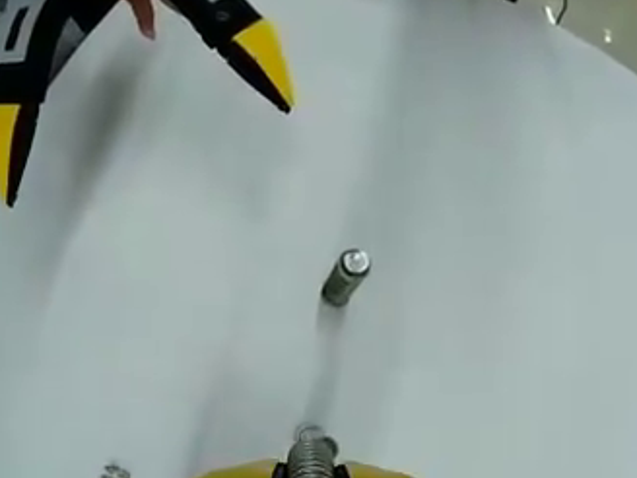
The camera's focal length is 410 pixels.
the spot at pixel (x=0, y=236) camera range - 8.7 in
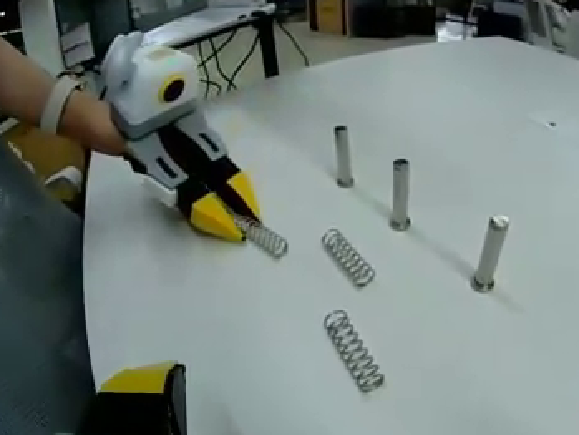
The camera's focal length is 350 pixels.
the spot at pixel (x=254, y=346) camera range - 8.4 in
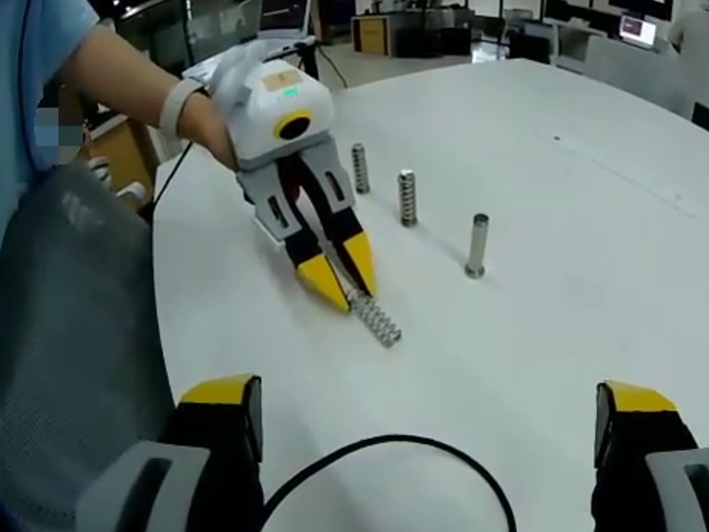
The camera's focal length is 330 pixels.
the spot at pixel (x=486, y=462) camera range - 6.2 in
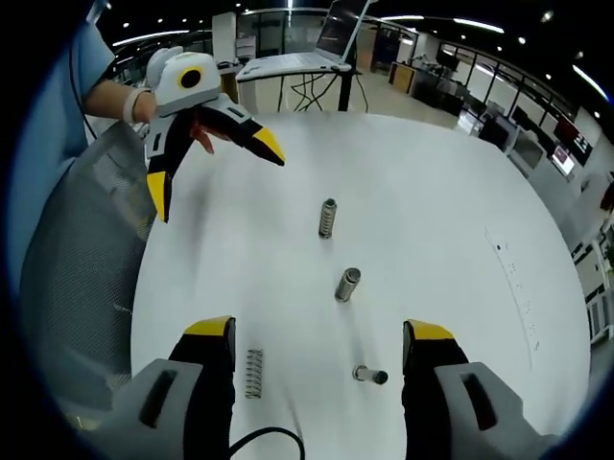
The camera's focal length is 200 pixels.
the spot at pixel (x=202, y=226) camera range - 9.9 in
